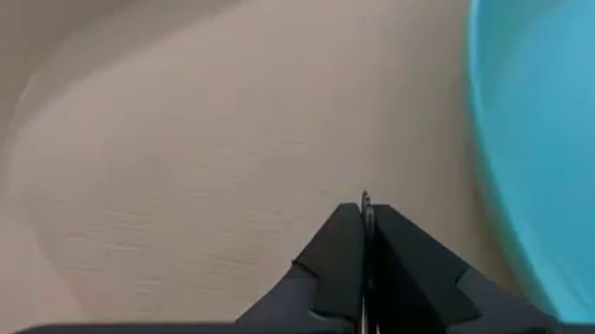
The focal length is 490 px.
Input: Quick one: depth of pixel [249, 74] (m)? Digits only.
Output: 0.159
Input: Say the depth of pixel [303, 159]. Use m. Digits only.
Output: 0.156
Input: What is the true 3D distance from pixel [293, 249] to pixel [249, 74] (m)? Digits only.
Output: 0.058
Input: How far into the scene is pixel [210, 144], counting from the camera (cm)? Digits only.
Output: 15.1
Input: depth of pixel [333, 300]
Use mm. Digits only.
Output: 64
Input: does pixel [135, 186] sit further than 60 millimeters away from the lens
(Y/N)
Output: Y
